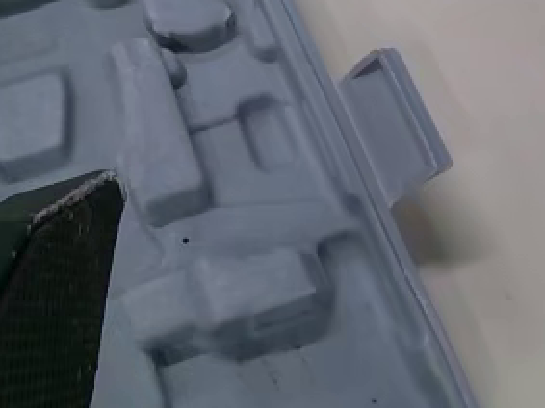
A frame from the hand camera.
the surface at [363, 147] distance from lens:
0.207 metres
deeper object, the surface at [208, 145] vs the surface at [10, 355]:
the surface at [208, 145]
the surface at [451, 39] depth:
0.249 metres
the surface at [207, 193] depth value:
0.211 metres
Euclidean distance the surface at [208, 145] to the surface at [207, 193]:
0.017 metres
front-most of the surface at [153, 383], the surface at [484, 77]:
the surface at [153, 383]
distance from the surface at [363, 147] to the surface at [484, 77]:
0.063 metres
